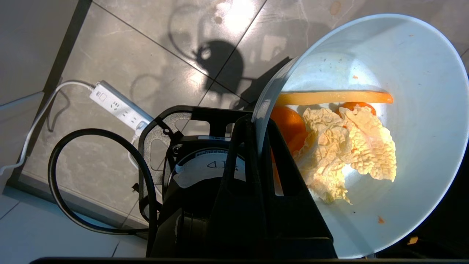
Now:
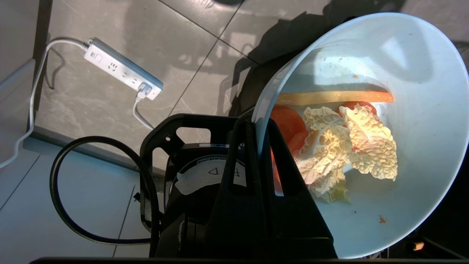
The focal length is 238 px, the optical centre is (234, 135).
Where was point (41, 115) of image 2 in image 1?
[31, 161]
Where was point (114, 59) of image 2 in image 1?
[117, 99]
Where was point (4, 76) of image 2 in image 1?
[13, 97]
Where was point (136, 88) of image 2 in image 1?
[134, 127]
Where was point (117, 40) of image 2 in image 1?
[123, 82]
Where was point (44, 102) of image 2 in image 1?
[39, 146]
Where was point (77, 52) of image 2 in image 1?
[83, 94]
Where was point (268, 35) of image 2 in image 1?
[258, 77]
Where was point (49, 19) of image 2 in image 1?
[65, 65]
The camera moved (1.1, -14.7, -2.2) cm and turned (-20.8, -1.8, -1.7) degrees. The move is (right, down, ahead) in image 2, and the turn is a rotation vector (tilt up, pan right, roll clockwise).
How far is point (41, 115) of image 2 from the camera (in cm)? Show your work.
Match in image 1: (31, 161)
Lens distortion: small
Corrected for the turn = (31, 161) rotated by (20.8, 1.8, 1.7) degrees = (38, 68)
Parallax in y = 68 - 115 = -47 px
Pixels from centre = 68 - 135 = -67 px
Depth = (focal length · move down - pixels from centre · move ahead) / parallax = (238 · (-14.7) - (-67) · (-2.2)) / (-47) = (-3498.6 - 147.4) / (-47) = -3646 / (-47) = 77.6 cm
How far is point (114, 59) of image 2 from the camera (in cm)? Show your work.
Match in image 1: (117, 99)
Lens distortion: small
Corrected for the turn = (117, 99) rotated by (20.8, 1.8, 1.7) degrees = (114, -2)
Parallax in y = -2 - 59 = -61 px
Pixels from centre = -2 - 135 = -137 px
Depth = (focal length · move down - pixels from centre · move ahead) / parallax = (238 · (-14.7) - (-137) · (-2.2)) / (-61) = (-3498.6 - 301.4) / (-61) = -3800 / (-61) = 62.3 cm
